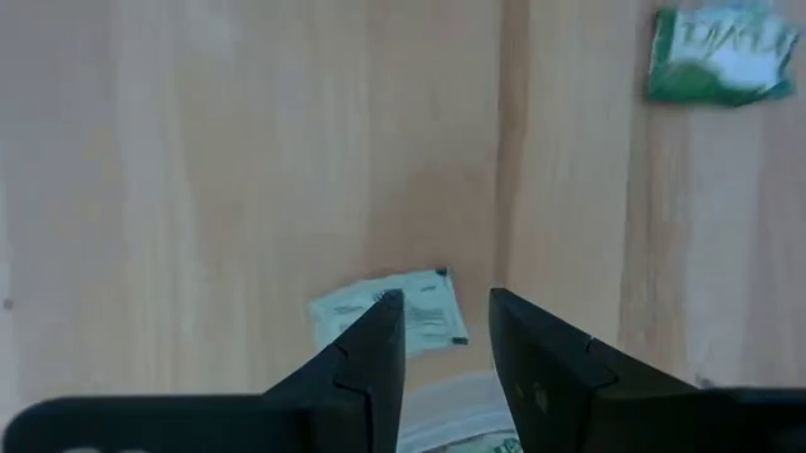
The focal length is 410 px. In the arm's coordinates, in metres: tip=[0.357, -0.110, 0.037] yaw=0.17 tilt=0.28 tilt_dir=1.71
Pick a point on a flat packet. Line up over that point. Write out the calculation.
Flat packet: pixel (431, 310)
Spot straight below the gripper: (434, 277)
Error right in the picture: about -0.001 m
Error up in the picture: about -0.012 m
Picture right, in the arm's axes = (cos(yaw), sin(yaw)) = (cos(0.17), sin(0.17)) = (0.986, 0.169)
Picture up, in the arm's axes = (-sin(yaw), cos(yaw)) = (-0.169, 0.986)
Move = error right * picture right + error up * picture up = -0.001 * (0.986, 0.169) + (-0.012) * (-0.169, 0.986) = (0.001, -0.012) m
Target = tip + move = (0.357, -0.110) + (0.001, -0.012) = (0.358, -0.122) m
Distance to move = sqrt(0.001^2 + (-0.012)^2) = 0.012 m
Already lined up (within 0.02 m)? 0.012 < 0.02, so yes
